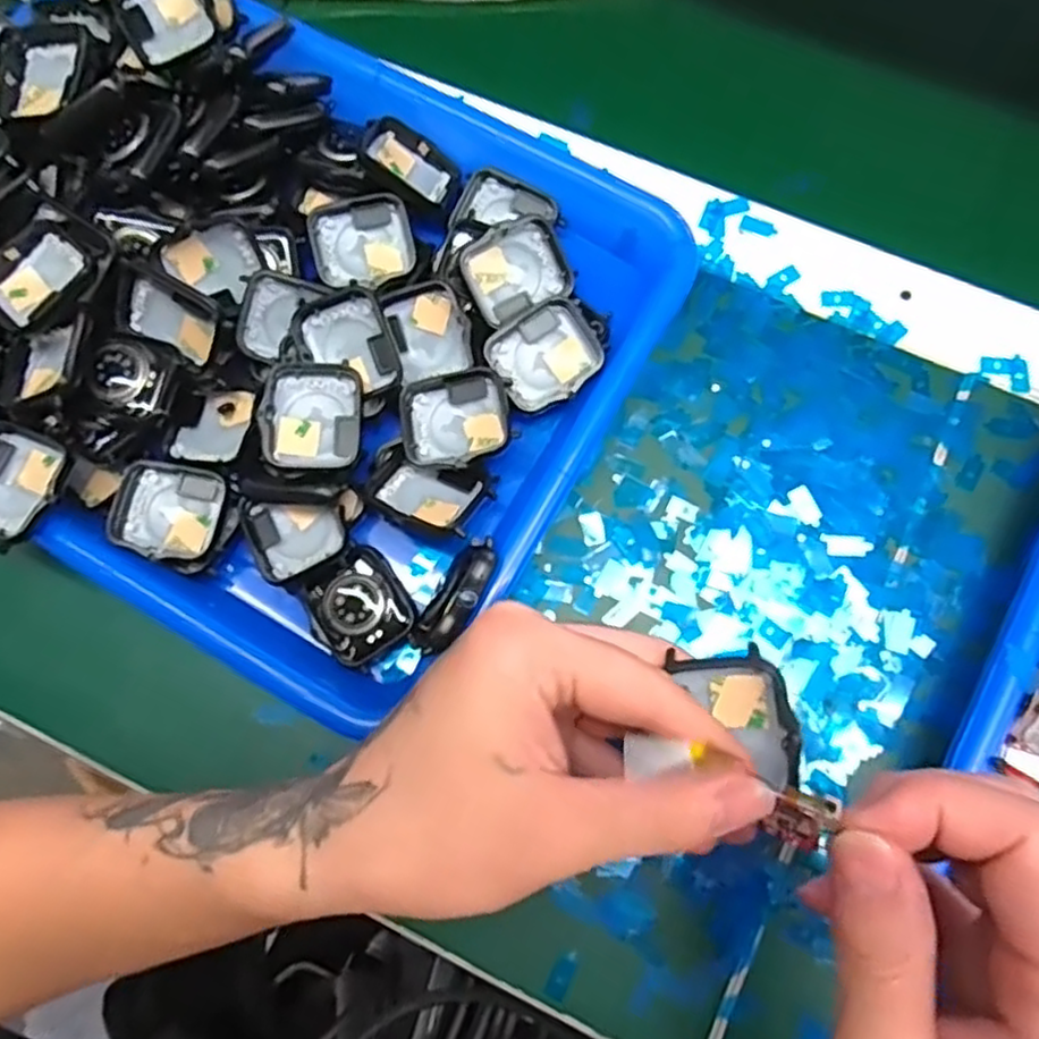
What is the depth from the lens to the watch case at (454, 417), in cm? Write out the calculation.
Edges: (399, 415), (508, 415)
Real size across the line of sight ≈ 4.4 cm
Apparent size = 508 − 399 = 109 px
Focal length ≈ 770 px
Distance from the camera = focal length × real size ÷ apparent size = 770 × 4.4 ÷ 109 = 31.1 cm
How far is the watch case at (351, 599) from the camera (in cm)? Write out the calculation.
Edges: (330, 562), (391, 651)
Real size across the line of sight ≈ 4.3 cm
Apparent size = √((391 − 330)² + (651 − 562)²) = 108 px
Distance from the camera = focal length × real size ÷ apparent size = 770 × 4.3 ÷ 108 = 30.7 cm
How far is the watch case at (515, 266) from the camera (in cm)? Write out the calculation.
Edges: (468, 290), (559, 249)
Real size across the line of sight ≈ 4.2 cm
Apparent size = √((559 − 468)² + (290 − 249)²) = 100 px
Distance from the camera = focal length × real size ÷ apparent size = 770 × 4.2 ÷ 100 = 32.3 cm
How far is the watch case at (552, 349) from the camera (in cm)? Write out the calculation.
Edges: (504, 383), (592, 326)
Real size across the line of sight ≈ 4.4 cm
Apparent size = √((592 − 504)² + (383 − 326)²) = 105 px
Distance from the camera = focal length × real size ÷ apparent size = 770 × 4.4 ÷ 105 = 32.3 cm
